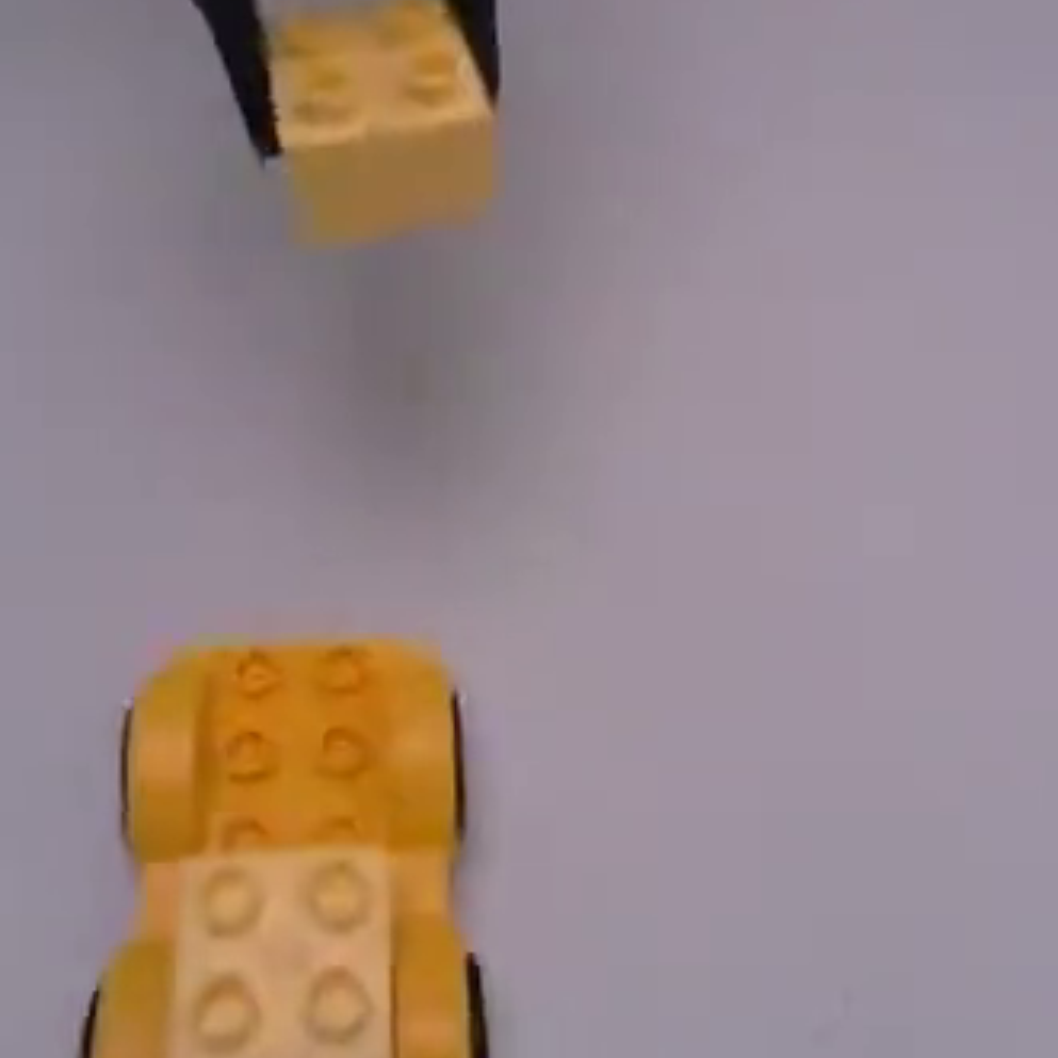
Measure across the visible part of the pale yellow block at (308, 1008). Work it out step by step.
True size ~ 3.2 cm
Edge pixels: (171, 1008), (391, 1008)
Size in pixels = 391 - 171 = 220 px
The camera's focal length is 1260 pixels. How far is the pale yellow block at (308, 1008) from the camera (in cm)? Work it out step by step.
Distance from the camera = focal length * true size / size in pixels = 1260 * 3.2 / 220 = 18.3 cm
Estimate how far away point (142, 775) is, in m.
0.214
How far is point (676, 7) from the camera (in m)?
0.424
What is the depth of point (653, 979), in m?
0.225
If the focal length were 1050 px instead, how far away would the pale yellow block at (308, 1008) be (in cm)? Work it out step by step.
Distance from the camera = focal length * true size / size in pixels = 1050 * 3.2 / 220 = 15.3 cm
